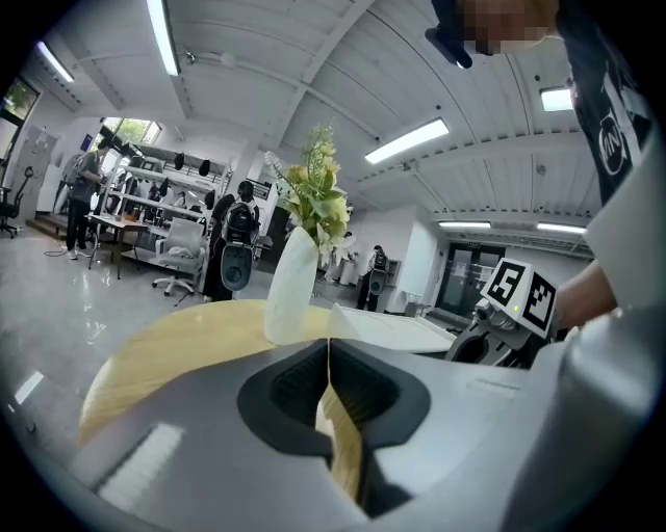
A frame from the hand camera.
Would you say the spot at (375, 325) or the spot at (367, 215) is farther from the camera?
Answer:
The spot at (367, 215).
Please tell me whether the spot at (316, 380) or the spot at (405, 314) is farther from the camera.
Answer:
The spot at (405, 314).
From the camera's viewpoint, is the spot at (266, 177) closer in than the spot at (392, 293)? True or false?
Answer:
False.
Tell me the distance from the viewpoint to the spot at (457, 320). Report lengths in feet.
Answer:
11.9 ft.
